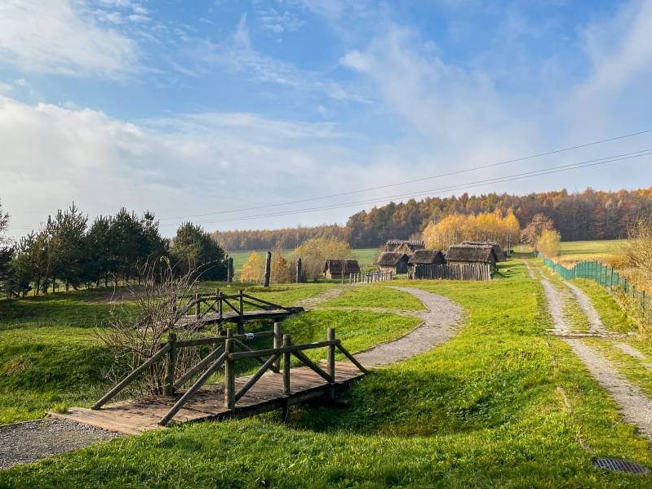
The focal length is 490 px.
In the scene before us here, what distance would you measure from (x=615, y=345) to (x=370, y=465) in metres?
12.1

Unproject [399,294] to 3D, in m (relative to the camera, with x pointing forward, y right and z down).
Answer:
(31.43, 4.72, 3.21)

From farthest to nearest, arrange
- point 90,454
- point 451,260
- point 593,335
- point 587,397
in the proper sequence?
point 451,260
point 593,335
point 587,397
point 90,454

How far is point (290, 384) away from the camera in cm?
1136

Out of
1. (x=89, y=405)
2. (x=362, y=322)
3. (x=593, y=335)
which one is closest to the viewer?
(x=89, y=405)

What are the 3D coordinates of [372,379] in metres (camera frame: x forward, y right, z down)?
(12.16, 1.16, 3.35)

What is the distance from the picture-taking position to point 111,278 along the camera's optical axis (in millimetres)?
39766

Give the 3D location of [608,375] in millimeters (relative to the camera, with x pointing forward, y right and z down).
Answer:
(11216, 6476, 2997)

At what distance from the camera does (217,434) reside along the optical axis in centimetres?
751

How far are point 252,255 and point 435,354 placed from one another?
50.9m

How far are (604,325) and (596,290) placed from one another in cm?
1035

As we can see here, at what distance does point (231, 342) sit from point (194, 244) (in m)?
33.0

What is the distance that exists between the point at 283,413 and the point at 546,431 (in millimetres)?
5117

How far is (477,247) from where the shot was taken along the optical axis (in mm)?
56296

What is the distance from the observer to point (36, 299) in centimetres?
3201

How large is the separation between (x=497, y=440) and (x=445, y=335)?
1098cm

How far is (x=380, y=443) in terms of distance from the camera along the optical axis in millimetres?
7492

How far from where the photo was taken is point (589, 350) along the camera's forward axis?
14.1m

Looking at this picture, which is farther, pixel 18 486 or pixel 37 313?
pixel 37 313

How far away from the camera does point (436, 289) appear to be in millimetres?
35756

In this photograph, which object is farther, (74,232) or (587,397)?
(74,232)

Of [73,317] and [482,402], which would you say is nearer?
[482,402]

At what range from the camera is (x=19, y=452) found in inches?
275
